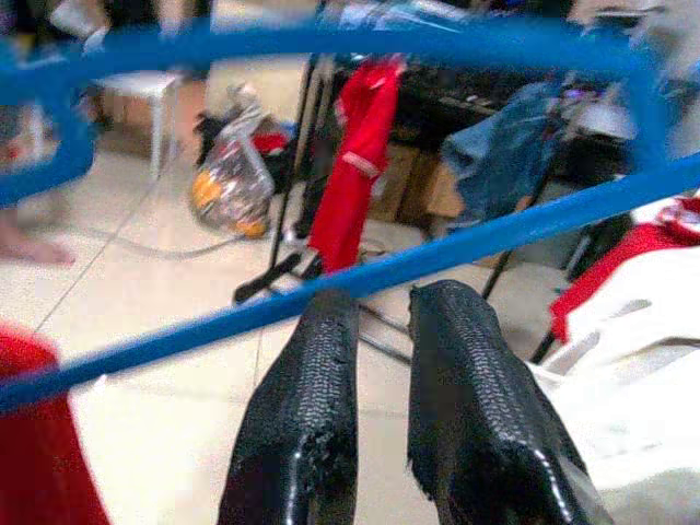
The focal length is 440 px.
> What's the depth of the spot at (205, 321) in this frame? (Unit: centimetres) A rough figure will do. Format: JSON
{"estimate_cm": 13}
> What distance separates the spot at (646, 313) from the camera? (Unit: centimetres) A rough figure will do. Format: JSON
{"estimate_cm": 36}
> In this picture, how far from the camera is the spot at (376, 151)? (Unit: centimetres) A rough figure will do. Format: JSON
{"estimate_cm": 106}
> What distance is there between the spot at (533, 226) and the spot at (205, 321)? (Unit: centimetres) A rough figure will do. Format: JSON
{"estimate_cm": 9}
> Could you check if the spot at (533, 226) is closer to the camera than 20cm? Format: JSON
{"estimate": true}
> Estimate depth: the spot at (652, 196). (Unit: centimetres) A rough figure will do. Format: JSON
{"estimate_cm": 11}
